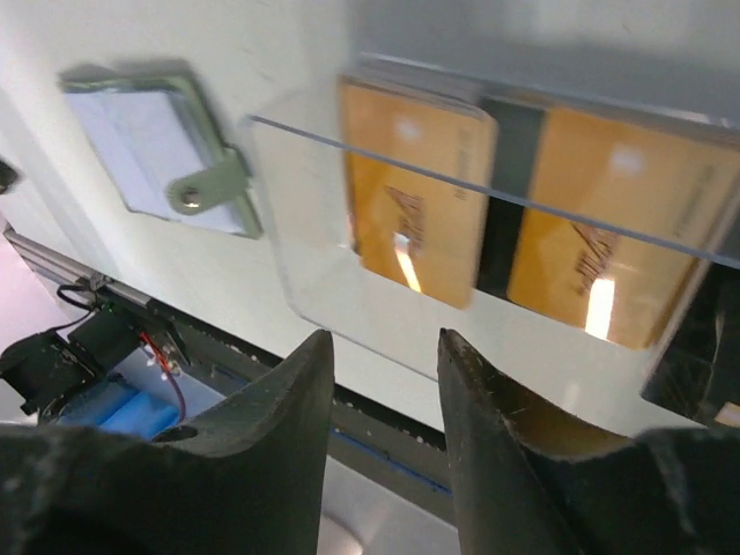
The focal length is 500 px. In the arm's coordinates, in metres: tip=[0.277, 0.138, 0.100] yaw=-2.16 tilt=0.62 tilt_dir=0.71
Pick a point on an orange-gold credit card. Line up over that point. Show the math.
Orange-gold credit card: at (417, 216)
Spot straight below the gripper: (472, 242)
Offset right in the picture ≈ -0.023 m
Offset up in the picture ≈ 0.002 m
Picture right, in the arm's axes = (cos(yaw), sin(yaw)) = (cos(-2.16), sin(-2.16)) = (-0.556, -0.831)
Picture up, in the arm's axes = (-sin(yaw), cos(yaw)) = (0.831, -0.556)
Move = offset right × picture right + offset up × picture up = -0.023 × (-0.556, -0.831) + 0.002 × (0.831, -0.556) = (0.014, 0.018) m
New position = tip + move = (0.277, 0.138) + (0.014, 0.018) = (0.291, 0.156) m
Distance to move = √(0.014² + 0.018²) = 0.023 m
Already lined up (within 0.02 m)? 0.023 ≥ 0.02, so no
